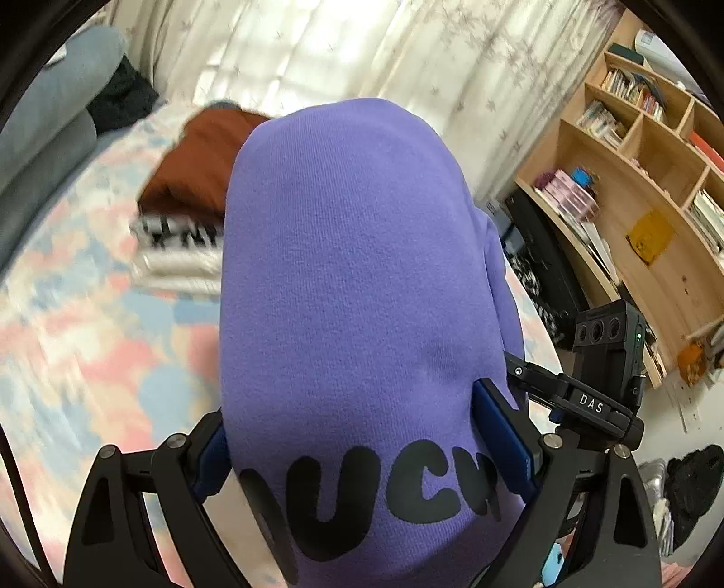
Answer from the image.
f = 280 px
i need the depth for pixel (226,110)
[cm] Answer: The camera is 39.2 centimetres from pixel (226,110).
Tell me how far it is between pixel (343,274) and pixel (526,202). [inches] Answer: Best guess: 56.5 inches.
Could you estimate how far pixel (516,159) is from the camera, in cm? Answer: 122.1 centimetres from the camera.
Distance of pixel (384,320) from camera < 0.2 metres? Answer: Yes.
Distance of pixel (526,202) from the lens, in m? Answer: Maybe 1.140 metres.
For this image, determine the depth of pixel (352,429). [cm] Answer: The camera is 7.4 centimetres from pixel (352,429).
